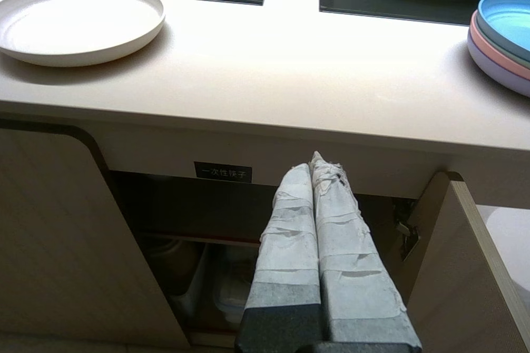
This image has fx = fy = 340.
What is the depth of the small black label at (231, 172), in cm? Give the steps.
True size ~ 7.0 cm
Opposite edges: (194, 169), (252, 175)
Size in the image = sqrt((252 - 194)**2 + (175 - 169)**2) = 58 px
Distance from the camera = focal length * true size / size in the image = 340 * 7.0 / 58 = 41.0 cm
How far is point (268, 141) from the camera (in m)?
0.358
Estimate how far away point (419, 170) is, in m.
0.383
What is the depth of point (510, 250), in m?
0.795
